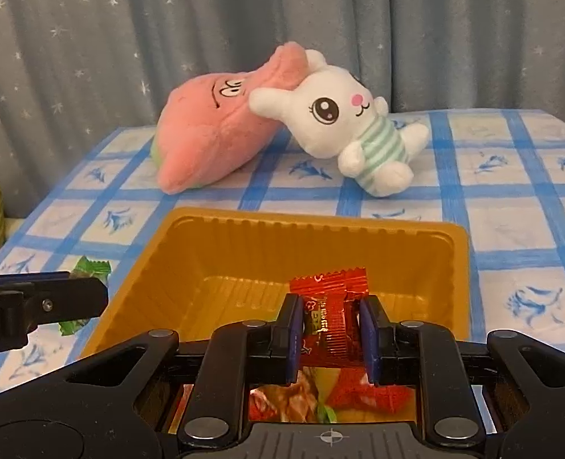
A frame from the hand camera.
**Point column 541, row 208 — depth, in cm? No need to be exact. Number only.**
40

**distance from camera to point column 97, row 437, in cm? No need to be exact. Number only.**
6

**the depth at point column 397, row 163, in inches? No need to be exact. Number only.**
16

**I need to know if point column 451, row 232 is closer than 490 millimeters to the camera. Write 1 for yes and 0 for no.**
1

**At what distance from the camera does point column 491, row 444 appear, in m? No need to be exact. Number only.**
0.05

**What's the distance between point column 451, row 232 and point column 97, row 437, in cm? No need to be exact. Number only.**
30

